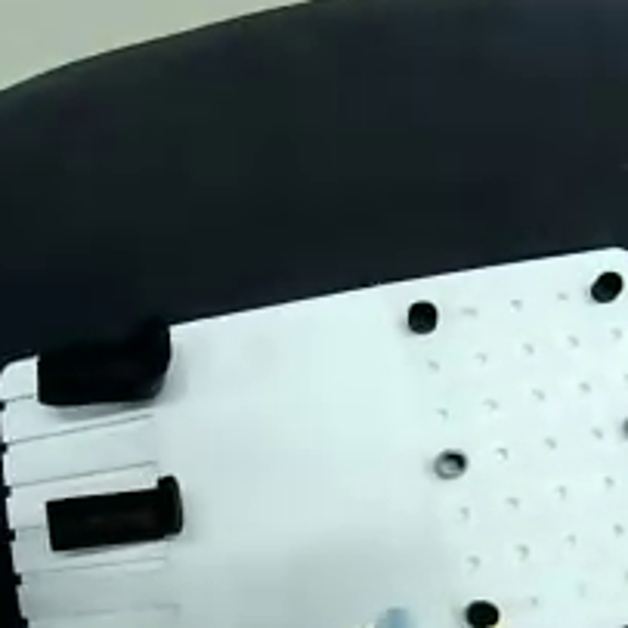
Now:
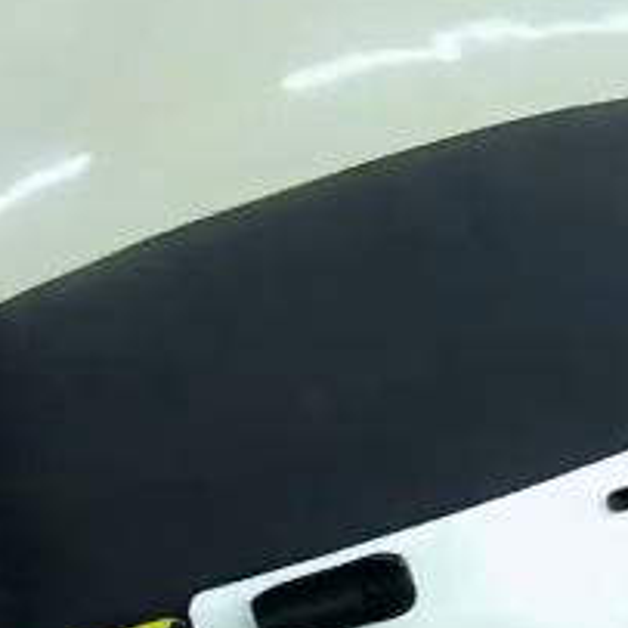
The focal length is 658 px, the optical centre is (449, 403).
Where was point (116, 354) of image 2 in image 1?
[10, 156]
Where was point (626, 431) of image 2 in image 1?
[450, 257]
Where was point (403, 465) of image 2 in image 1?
[217, 262]
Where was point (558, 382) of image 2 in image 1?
[387, 204]
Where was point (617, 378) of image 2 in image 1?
[450, 209]
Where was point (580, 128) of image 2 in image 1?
out of view
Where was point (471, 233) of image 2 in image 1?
[340, 71]
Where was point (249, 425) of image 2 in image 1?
[96, 218]
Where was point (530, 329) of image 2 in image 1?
[372, 155]
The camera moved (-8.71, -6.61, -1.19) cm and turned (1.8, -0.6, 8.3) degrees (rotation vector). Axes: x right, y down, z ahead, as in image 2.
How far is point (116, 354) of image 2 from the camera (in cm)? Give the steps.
Match in image 1: (10, 156)
Lens distortion: too large to triangulate
Depth ≈ 30.2 cm
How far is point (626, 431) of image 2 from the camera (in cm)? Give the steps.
Match in image 1: (450, 257)
Lens distortion: small
With the camera's turn undone = (450, 257) rotated by (-1.8, 0.6, -8.3) degrees = (437, 279)
Shift in x = 437 − 626 = -189 px
Pixels from centre = 437 − 449 = -12 px
Depth = (focal length × move right − pixels from centre × move ahead) ÷ shift = (658 × (-8.71) − (-12) × (-1.19)) ÷ (-189) = (-5731.18 − 14.28) ÷ (-189) = -5745.46 ÷ (-189) = 30.4 cm
